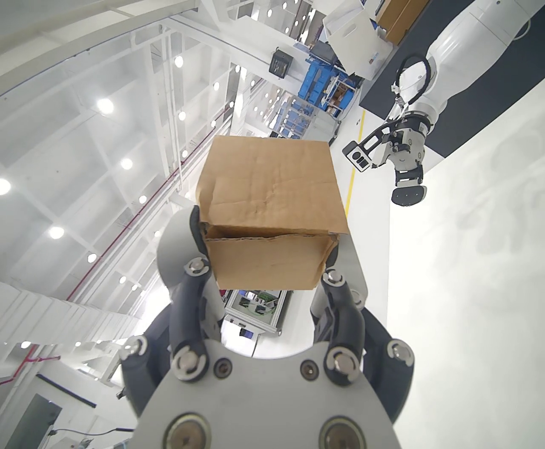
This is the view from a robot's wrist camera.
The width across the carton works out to 7.3 centimeters.
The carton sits 10.8 centimeters from the camera.
